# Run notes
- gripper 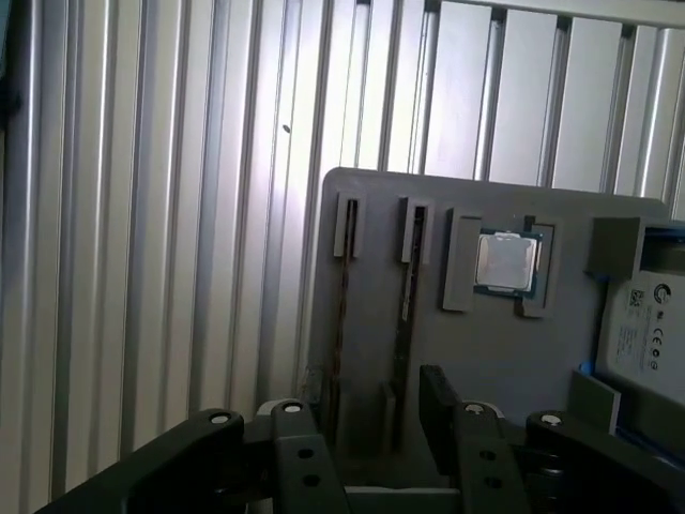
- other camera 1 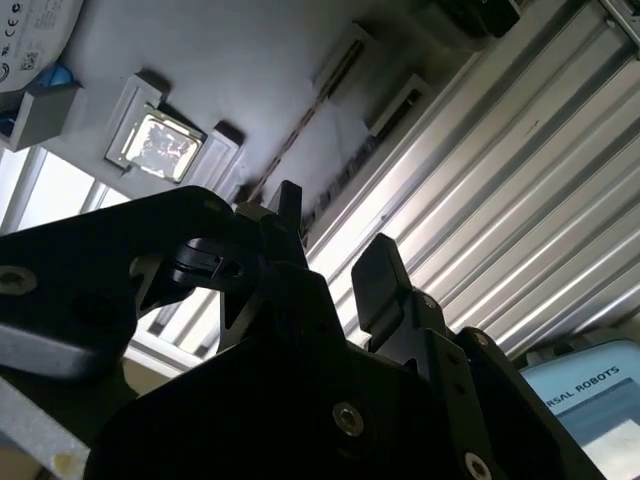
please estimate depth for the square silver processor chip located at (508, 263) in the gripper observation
That's 0.239 m.
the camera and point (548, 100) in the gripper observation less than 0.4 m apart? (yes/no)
yes
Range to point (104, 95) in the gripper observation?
I'd say 0.239 m.
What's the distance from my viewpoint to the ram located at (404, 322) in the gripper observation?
It's about 0.248 m away.
